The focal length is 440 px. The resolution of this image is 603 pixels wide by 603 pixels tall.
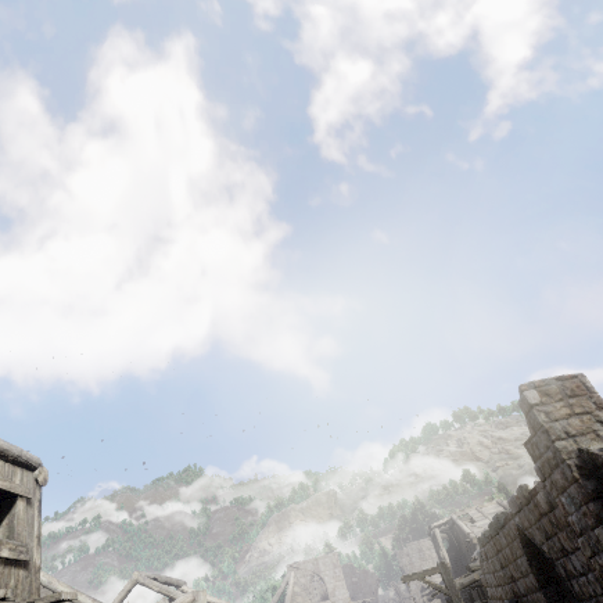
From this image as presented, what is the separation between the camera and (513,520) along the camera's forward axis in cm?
1275

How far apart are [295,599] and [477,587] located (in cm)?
1354

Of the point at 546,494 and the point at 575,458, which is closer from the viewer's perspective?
the point at 575,458

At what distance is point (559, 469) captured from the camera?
29.3 ft

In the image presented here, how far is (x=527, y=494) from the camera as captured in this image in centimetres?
1138

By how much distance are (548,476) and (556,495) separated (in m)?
0.38

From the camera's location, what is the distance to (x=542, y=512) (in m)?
10.9

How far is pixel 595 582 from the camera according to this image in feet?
31.4

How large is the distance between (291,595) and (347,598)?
18.6 meters

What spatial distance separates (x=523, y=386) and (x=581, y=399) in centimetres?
102

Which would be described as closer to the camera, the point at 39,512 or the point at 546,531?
the point at 39,512

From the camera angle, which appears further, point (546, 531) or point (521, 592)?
point (521, 592)

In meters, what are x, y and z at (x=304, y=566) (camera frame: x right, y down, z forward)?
(0.03, 30.10, 49.82)

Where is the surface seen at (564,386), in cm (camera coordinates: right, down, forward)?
(524, 174, 946)

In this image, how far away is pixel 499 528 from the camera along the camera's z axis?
1381 cm

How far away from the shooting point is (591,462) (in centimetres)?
840

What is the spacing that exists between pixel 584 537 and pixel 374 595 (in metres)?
71.8

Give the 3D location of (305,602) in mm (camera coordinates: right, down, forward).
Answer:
(134, 24407, 35535)

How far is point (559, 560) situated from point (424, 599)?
57.4 metres

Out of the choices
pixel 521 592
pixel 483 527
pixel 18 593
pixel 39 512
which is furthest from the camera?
pixel 483 527

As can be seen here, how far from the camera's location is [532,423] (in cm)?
943

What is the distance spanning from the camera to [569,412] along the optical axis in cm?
914

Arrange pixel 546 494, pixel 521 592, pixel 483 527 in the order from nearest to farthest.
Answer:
1. pixel 546 494
2. pixel 521 592
3. pixel 483 527
